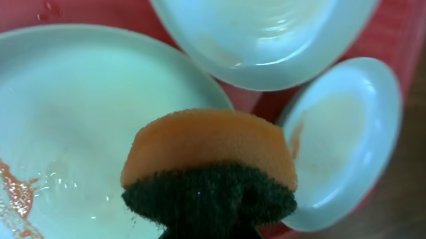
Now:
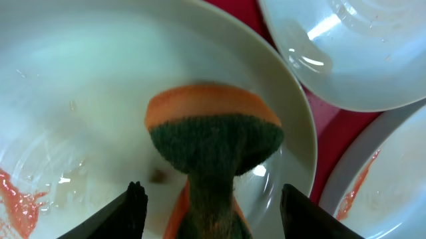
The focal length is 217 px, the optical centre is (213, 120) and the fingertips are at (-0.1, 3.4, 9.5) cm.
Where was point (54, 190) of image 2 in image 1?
[43, 177]
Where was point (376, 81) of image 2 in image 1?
[279, 68]
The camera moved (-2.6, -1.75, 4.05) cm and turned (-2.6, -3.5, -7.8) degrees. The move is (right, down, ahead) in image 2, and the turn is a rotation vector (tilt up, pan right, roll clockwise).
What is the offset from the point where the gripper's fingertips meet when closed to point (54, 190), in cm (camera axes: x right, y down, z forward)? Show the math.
Same point in image 1: (43, 177)
Lens distortion: small
Corrected for the turn = (43, 177) rotated by (2.6, 3.5, 7.8) degrees = (60, 143)
Shift in y = 143 - 190 = -47 px
Pixels from centre = 143 - 120 = 23 px
Depth = (focal length × move down - pixels from centre × move ahead) / shift = (217 × (-1.75) - 23 × 4.05) / (-47) = (-379.75 - 93.15) / (-47) = -472.9 / (-47) = 10.1 cm
Right of the camera ≈ -7.5 cm
Down from the camera ≈ 3.4 cm
Offset = (right, down, depth) - fingertips = (-7.5, 3.4, 10.1) - (-0.1, 3.4, 9.5) = (-7.4, 0.0, 0.6) cm
Between the fingers? no
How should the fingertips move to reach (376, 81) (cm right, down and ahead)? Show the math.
Same point in image 1: (279, 68)
Lens distortion: small
Corrected for the turn = (279, 68) rotated by (2.6, 3.5, 7.8) degrees = (302, 67)
Shift in x = 302 - 376 = -74 px
Pixels from centre = 302 - 213 = 89 px
Depth = (focal length × move right - pixels from centre × move ahead) / shift = (217 × (-2.6) - 89 × 4.05) / (-74) = (-564.2 - 360.45) / (-74) = -924.65 / (-74) = 12.5 cm
Right of the camera = (x - centre x) × depth / focal length = (376 - 213) × 12.5 / 217 = 9.4 cm
Down from the camera = (y - centre y) × depth / focal length = (81 - 120) × 12.5 / 217 = -2.2 cm
Offset = (right, down, depth) - fingertips = (9.4, -2.2, 12.5) - (-0.1, 3.4, 9.5) = (9.5, -5.6, 3.0) cm
Between the fingers? no
